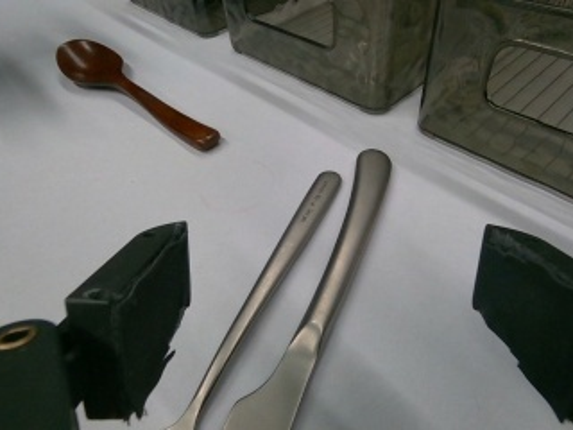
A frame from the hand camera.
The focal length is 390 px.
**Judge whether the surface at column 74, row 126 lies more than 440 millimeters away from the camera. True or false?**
false

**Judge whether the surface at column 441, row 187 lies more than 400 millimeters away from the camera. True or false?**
false

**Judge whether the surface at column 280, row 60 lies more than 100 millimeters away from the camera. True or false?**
true

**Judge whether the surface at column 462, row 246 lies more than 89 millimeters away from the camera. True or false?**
true

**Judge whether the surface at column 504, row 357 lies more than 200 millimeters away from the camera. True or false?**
false

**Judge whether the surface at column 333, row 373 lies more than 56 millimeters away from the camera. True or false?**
true

